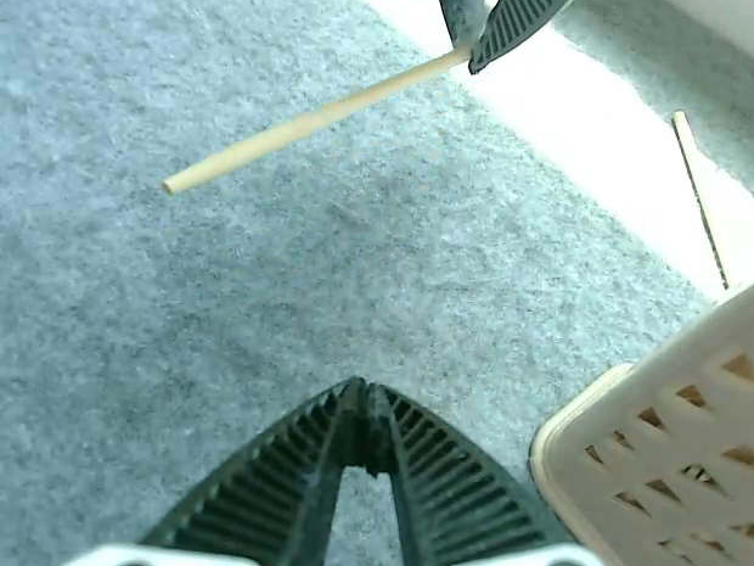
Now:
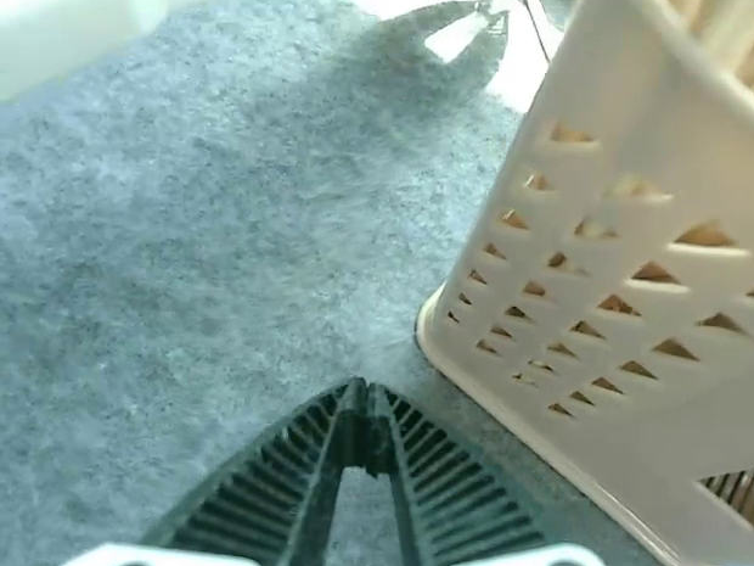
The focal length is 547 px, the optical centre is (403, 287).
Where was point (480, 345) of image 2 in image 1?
[621, 496]
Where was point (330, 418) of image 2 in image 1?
on the gripper
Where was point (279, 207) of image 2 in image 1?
[400, 289]
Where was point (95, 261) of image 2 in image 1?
[206, 313]
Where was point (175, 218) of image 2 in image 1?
[294, 282]
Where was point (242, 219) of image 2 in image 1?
[361, 295]
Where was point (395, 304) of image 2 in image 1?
[511, 420]
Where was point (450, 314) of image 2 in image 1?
[590, 454]
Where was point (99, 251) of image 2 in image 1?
[212, 303]
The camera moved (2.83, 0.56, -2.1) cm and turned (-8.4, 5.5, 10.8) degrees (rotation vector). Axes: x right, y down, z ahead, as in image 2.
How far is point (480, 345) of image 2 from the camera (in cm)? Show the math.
Match in image 1: (621, 496)
Lens distortion: small
Corrected for the turn = (621, 496) rotated by (8.4, -5.5, -10.8) degrees = (581, 367)
Shift in x = 581 - 480 = 101 px
Pixels from centre = 581 - 403 = 178 px
Depth = (focal length · move right - pixels from centre · move ahead) / shift = (547 · 2.83 - 178 · (-2.1)) / 101 = (1548.01 - (-373.8)) / 101 = 1921.81 / 101 = 19.0 cm
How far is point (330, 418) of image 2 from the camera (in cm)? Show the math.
Match in image 1: it moves with the camera, so can't triangulate
Estimated depth ≈ 11.6 cm
